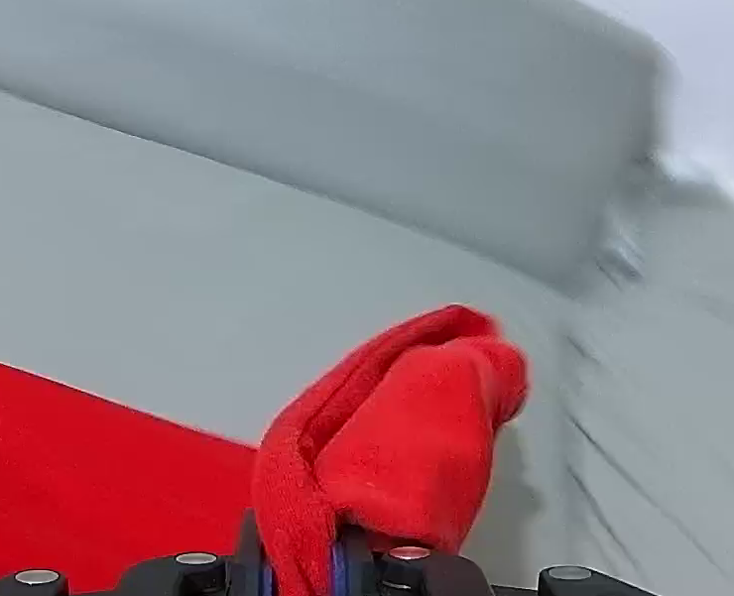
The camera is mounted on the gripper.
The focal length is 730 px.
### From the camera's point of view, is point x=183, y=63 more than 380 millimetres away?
yes

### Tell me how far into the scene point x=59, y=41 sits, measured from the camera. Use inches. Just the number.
24.9

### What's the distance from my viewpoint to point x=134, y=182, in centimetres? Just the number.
57.9

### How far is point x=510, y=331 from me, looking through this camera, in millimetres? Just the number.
583

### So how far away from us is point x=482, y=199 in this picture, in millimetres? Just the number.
670

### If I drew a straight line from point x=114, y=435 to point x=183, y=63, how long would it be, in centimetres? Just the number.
41.4

